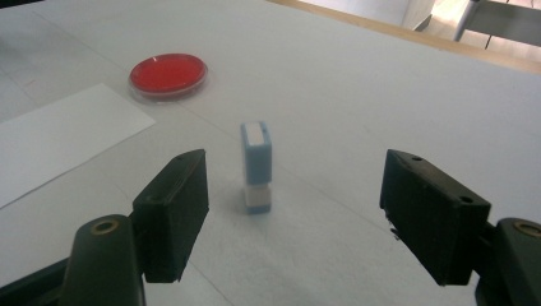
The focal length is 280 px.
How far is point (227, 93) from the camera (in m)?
0.284
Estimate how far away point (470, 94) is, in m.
0.286
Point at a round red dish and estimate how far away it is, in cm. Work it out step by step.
Location: (167, 74)
Edges: (130, 75), (206, 75)
Span in the image = 206 - 130 = 76 px
Physical span ≈ 7.7 cm
Distance = focal length × physical span / span in the image = 280 × 7.7 / 76 = 28.4 cm
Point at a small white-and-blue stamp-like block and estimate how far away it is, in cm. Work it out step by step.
Location: (254, 131)
Edges: (255, 123), (259, 184)
Span in the image = √((259 - 255)² + (184 - 123)²) = 61 px
Physical span ≈ 3.5 cm
Distance = focal length × physical span / span in the image = 280 × 3.5 / 61 = 16.1 cm
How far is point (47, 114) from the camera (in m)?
0.259
